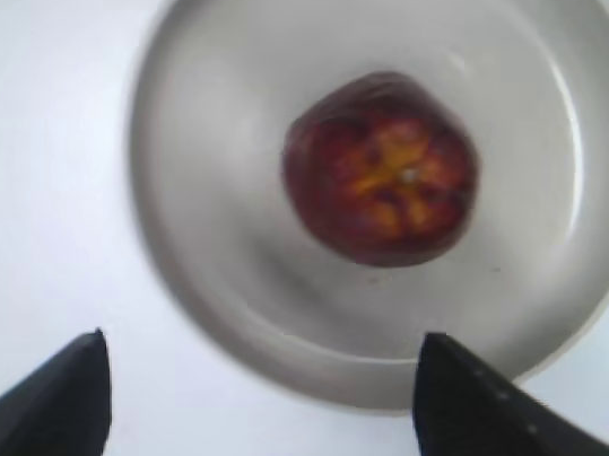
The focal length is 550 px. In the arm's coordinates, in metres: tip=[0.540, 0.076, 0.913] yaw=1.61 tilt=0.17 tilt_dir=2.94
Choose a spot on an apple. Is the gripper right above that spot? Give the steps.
Apple: pixel (381, 166)
Where the gripper would land: (243, 241)
Offset right in the picture ≈ 0.056 m
Offset up in the picture ≈ 0.037 m
Picture right, in the arm's axes = (cos(yaw), sin(yaw)) = (cos(1.61), sin(1.61)) = (-0.039, 0.999)
Picture up, in the arm's axes = (-sin(yaw), cos(yaw)) = (-0.999, -0.039)
Move = offset right × picture right + offset up × picture up = 0.056 × (-0.039, 0.999) + 0.037 × (-0.999, -0.039) = (-0.039, 0.055) m
Target = tip + move = (0.540, 0.076) + (-0.039, 0.055) = (0.501, 0.131) m
Length of the move = √((-0.039)² + 0.055²) = 0.067 m
Lined up (within 0.02 m)? 0.067 ≥ 0.02, so no
